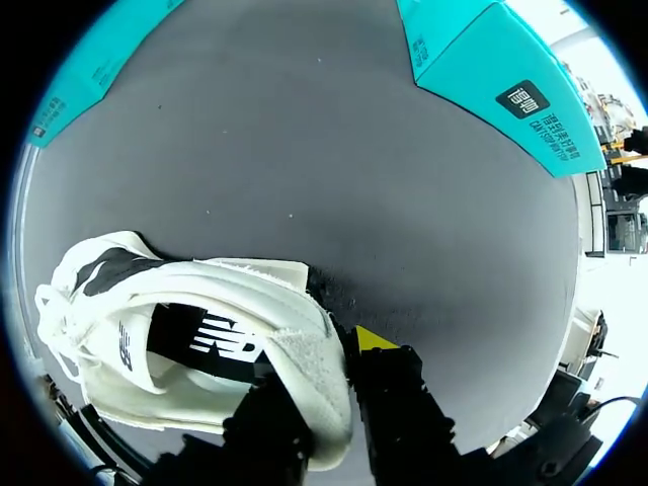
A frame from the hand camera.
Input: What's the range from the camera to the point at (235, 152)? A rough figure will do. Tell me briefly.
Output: Looks like 135 mm.
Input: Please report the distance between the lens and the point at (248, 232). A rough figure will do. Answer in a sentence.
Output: I'd estimate 140 mm.
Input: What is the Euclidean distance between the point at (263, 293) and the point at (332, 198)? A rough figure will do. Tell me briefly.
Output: ~94 mm
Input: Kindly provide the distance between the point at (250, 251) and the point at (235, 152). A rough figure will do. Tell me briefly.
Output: Approximately 77 mm.
